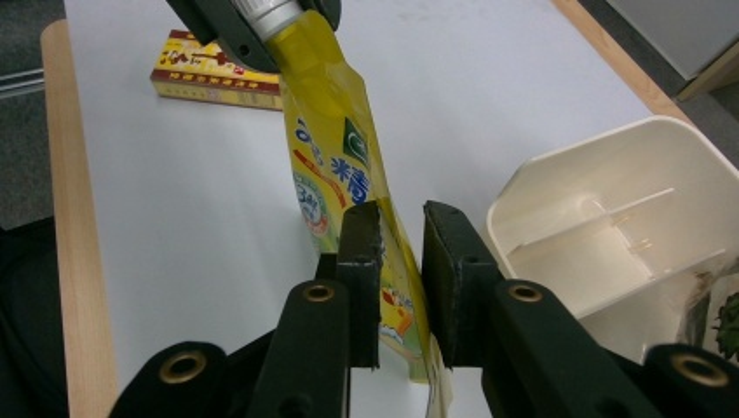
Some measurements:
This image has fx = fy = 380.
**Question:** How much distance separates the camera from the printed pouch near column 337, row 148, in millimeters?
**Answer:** That's 131 mm.

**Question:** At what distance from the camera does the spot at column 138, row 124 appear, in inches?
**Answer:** Around 12.4 in.

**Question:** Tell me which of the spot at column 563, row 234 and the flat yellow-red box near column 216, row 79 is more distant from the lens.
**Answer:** the flat yellow-red box near column 216, row 79

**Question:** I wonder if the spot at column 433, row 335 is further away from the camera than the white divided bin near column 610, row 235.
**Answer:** No

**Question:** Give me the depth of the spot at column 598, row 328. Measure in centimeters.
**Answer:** That's 26.8 cm.

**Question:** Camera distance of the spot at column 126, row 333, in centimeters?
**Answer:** That's 24.4 cm.

